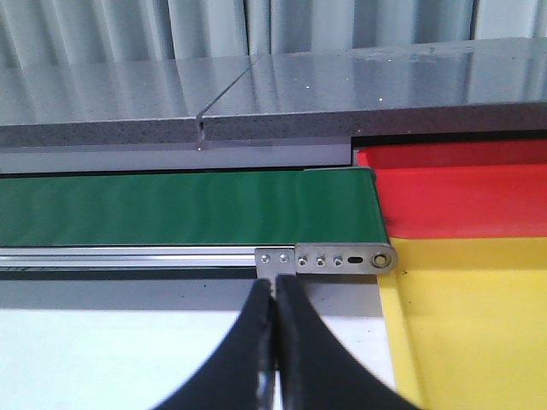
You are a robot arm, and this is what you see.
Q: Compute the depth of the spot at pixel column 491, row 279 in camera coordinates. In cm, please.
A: 38.5cm.
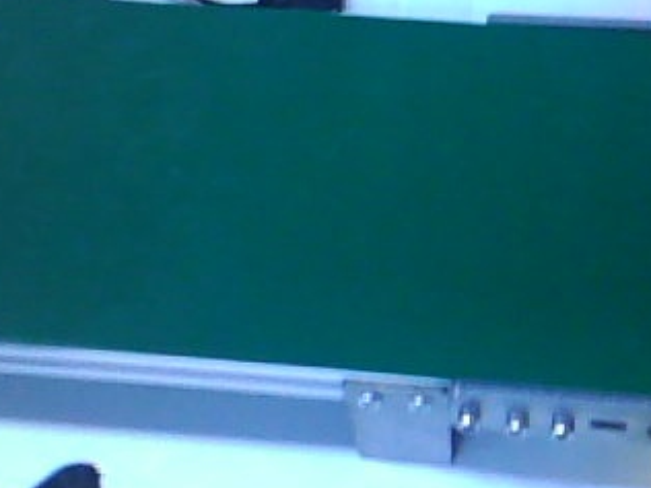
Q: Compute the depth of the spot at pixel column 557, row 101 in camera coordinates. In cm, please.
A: 35.3cm.
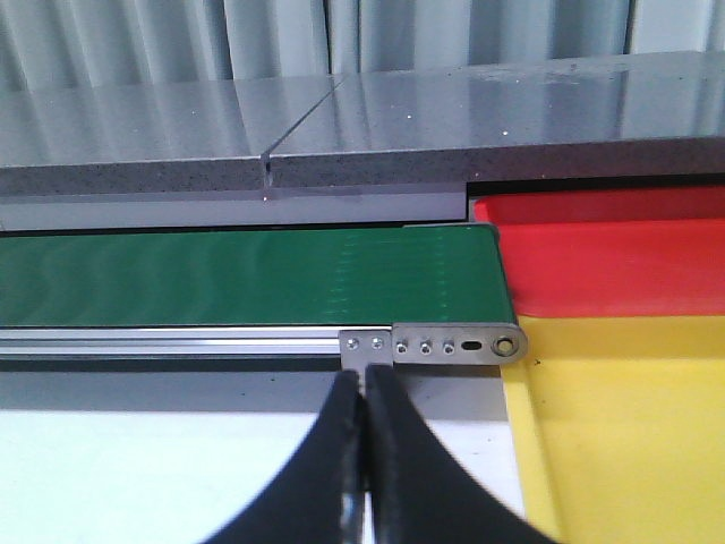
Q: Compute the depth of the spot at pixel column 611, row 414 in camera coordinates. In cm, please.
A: 35.3cm.
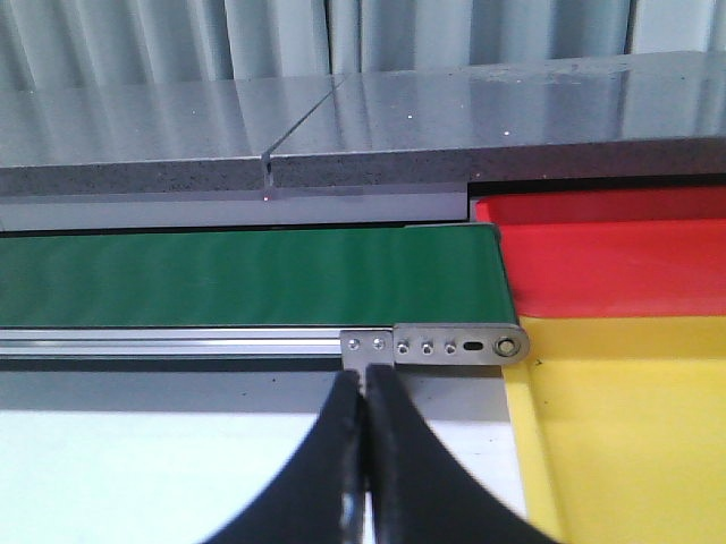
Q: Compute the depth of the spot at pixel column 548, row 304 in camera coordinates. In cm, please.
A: 47.3cm.
